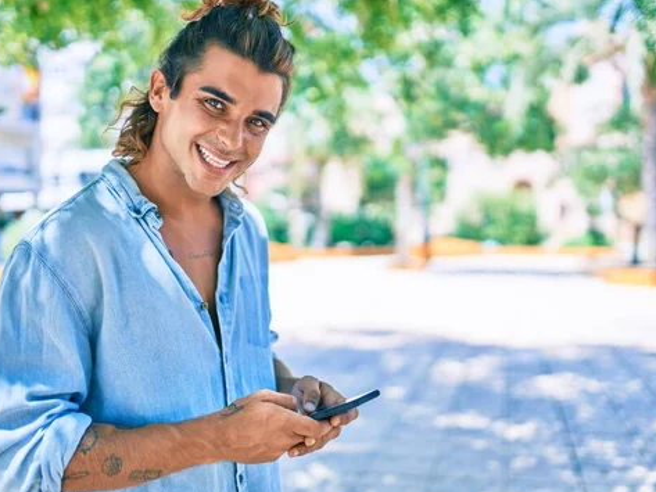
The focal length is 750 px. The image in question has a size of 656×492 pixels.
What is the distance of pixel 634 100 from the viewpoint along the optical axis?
17690 millimetres

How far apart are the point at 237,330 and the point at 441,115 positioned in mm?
18078

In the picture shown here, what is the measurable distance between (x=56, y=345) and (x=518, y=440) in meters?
4.65

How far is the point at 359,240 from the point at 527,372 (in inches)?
958

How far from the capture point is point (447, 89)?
18.7m

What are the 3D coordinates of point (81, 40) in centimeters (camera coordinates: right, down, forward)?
(-256, -213, 778)

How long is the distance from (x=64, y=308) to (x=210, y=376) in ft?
1.01

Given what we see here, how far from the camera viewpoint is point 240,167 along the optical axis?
1.53 m

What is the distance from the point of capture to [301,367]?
802 cm

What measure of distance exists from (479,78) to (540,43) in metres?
1.76

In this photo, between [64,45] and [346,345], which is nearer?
[64,45]

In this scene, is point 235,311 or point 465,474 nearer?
point 235,311

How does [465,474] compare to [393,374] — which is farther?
[393,374]

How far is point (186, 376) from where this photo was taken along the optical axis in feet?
4.39

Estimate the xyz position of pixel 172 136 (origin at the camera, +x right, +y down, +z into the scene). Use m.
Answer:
(-0.31, -0.22, 1.48)

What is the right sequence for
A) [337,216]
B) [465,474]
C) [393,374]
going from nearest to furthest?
[465,474], [393,374], [337,216]

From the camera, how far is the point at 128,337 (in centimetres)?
129

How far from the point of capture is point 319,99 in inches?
465

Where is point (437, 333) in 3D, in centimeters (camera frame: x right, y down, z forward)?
(152, 122, 1037)

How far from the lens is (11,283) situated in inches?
47.7

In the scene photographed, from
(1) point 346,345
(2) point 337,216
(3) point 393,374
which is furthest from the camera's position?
(2) point 337,216

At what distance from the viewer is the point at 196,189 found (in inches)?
57.6

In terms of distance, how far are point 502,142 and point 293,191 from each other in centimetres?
1037
